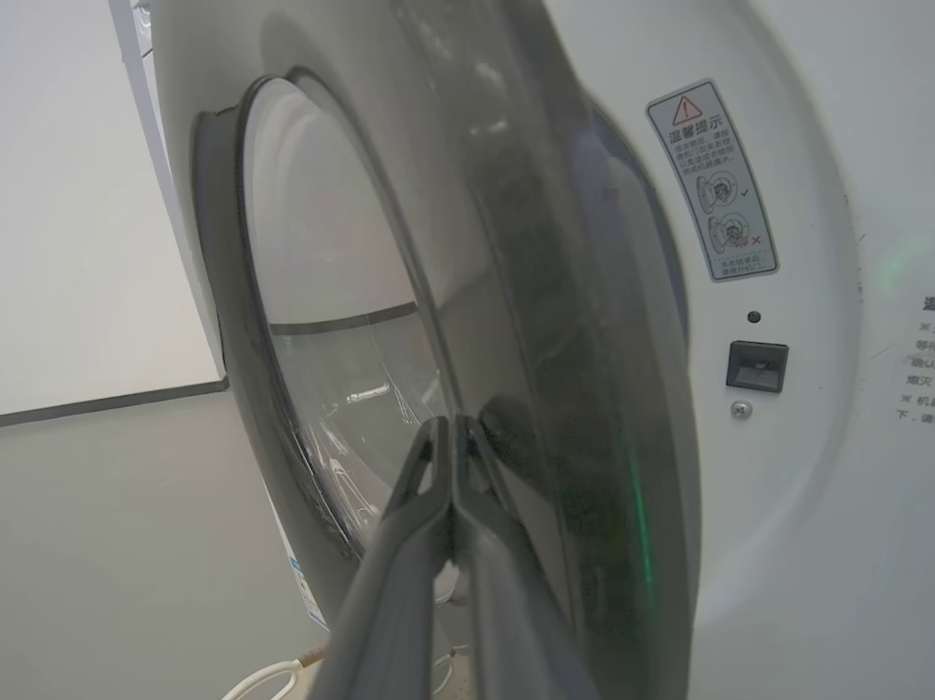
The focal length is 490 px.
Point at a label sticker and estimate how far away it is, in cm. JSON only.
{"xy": [691, 119], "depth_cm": 17.9}
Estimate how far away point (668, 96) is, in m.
0.181
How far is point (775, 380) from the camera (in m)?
0.190
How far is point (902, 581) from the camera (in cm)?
17.1
